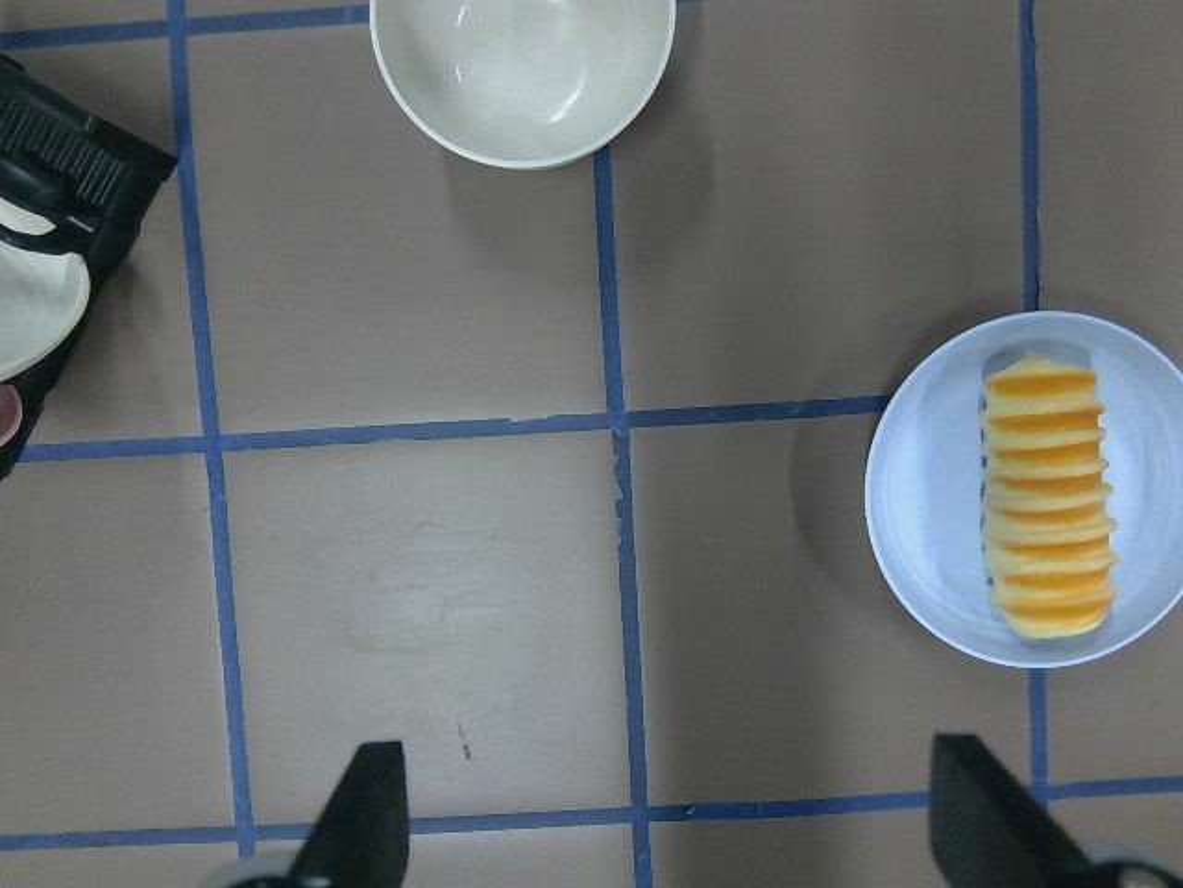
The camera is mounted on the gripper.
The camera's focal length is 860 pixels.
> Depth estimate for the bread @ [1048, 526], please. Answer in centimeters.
45.9 cm.
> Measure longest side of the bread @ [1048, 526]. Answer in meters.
0.153 m.
